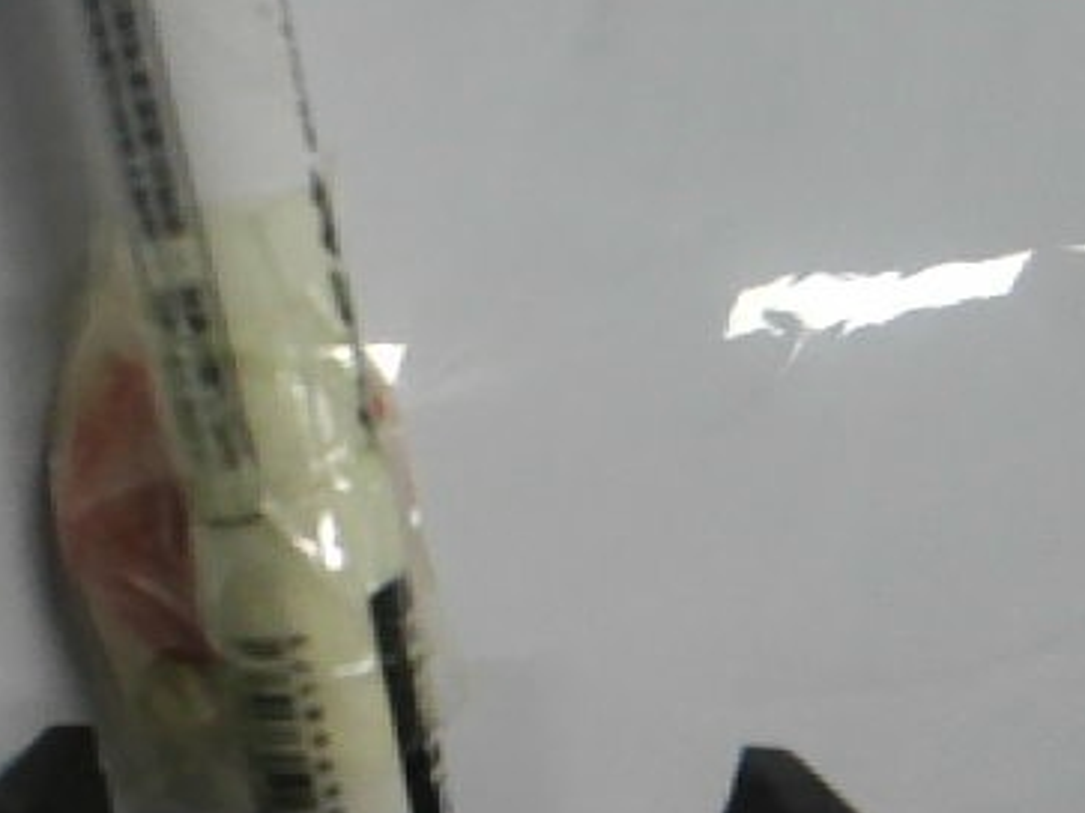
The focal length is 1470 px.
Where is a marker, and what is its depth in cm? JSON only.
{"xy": [213, 195], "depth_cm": 9.8}
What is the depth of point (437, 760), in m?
0.109
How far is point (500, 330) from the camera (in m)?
0.128
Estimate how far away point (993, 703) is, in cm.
15.1
